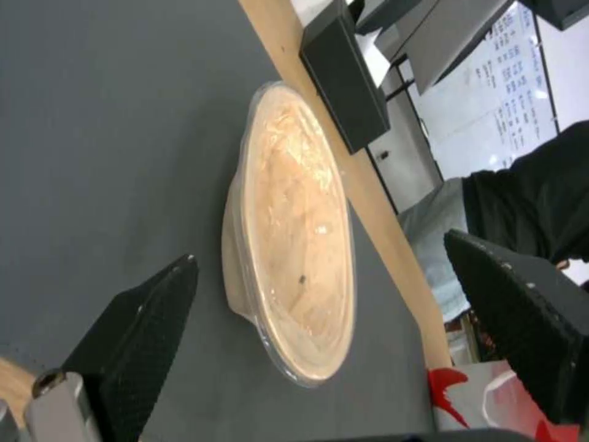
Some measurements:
**Between point (x=391, y=160) and point (x=173, y=67), which is nearer the lens?**
Of point (x=173, y=67) and point (x=391, y=160), the lower depth value goes to point (x=173, y=67).

**how far away is point (x=529, y=310) from the camera in this shot**
The image puts point (x=529, y=310) at a depth of 0.078 metres.

**Say the depth of point (x=283, y=352).**
The camera sees point (x=283, y=352) at a depth of 0.172 metres.

**What's the z-distance of point (x=113, y=212) from the camera?**
Looking through the camera, point (x=113, y=212) is about 0.176 metres away.

**Roughly how much farther back than point (x=76, y=226) is point (x=289, y=139)?**
The extra depth of point (x=289, y=139) over point (x=76, y=226) is 0.137 metres.

